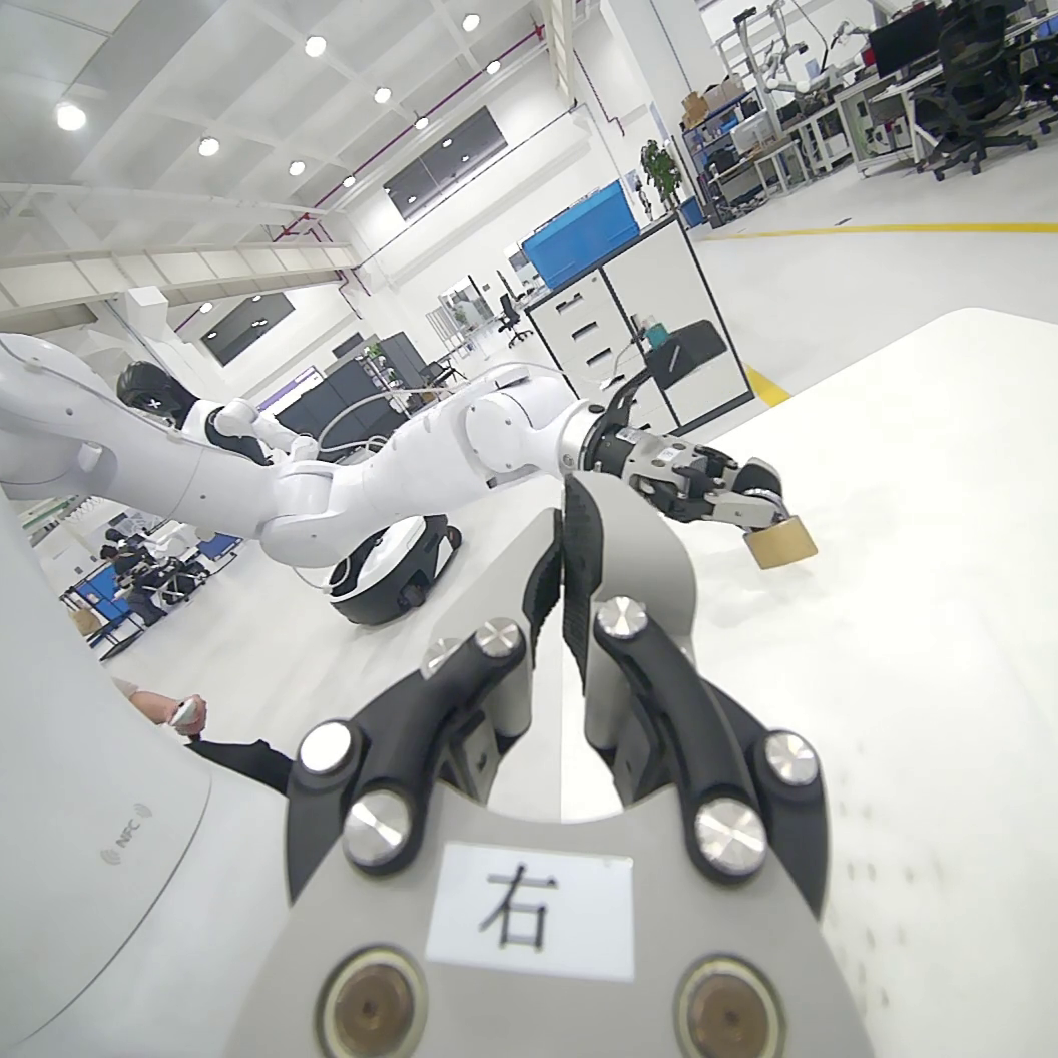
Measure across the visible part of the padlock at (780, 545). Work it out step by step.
Actual size: about 4.8 cm
Edge pixels: (754, 556), (808, 534)
Apparent size = sqrt((808 - 754)^2 + (556 - 534)^2) = 58 px
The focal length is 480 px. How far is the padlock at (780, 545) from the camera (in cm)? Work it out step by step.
Distance from the camera = focal length * actual size / apparent size = 480 * 4.8 / 58 = 39.7 cm
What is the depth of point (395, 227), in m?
6.435
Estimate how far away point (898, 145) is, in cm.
406.2
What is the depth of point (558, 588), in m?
0.118
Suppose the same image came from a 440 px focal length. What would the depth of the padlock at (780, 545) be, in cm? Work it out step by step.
Distance from the camera = focal length * actual size / apparent size = 440 * 4.8 / 58 = 36.4 cm
